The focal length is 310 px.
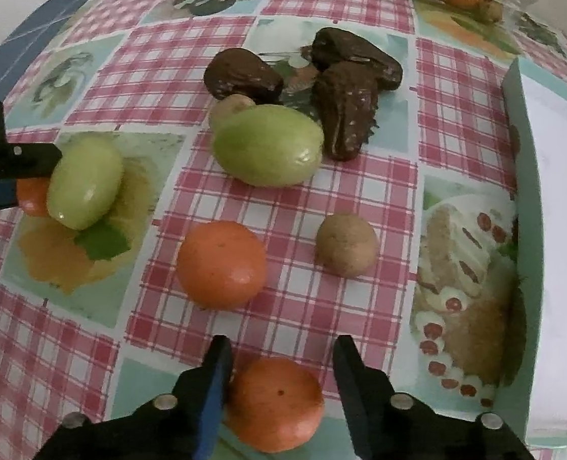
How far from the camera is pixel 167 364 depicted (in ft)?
0.400

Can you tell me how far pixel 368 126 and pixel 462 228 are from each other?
6.9 centimetres

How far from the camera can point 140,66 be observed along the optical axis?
0.200m

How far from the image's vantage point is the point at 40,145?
125mm

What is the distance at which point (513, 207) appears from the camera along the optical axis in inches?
5.50

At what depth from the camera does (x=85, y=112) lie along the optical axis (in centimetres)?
18.8

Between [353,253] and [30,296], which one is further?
[30,296]

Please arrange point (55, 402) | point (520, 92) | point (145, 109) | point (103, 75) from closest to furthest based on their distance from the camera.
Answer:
1. point (55, 402)
2. point (520, 92)
3. point (145, 109)
4. point (103, 75)

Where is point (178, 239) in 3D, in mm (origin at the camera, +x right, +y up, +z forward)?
(-51, -4, 144)

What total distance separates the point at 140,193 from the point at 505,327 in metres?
0.202

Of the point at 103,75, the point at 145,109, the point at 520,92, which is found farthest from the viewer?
the point at 103,75

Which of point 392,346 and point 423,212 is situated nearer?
point 392,346

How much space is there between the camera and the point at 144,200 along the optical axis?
0.506ft

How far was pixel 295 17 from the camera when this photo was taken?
204 millimetres

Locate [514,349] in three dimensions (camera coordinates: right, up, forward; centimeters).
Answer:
(10.5, -5.0, 10.3)

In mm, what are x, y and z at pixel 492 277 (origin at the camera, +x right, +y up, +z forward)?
(104, -21, 128)

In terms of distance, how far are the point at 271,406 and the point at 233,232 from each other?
6.5cm

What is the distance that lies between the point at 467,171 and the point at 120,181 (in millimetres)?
188

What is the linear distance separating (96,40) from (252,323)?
1.025 ft

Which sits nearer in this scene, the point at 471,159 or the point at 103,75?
the point at 471,159

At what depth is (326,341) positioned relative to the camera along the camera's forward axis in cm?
12.3

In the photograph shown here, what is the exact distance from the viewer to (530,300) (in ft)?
0.329
